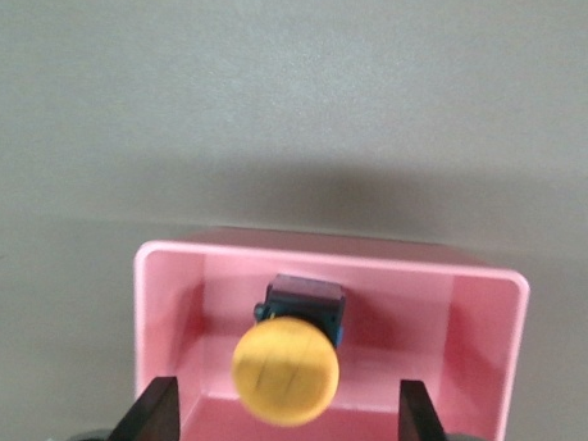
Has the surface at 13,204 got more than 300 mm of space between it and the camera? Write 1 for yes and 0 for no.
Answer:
0
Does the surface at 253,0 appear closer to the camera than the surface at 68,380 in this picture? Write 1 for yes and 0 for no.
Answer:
1
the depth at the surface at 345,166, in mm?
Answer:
~242 mm
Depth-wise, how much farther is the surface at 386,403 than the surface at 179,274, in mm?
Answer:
~42 mm
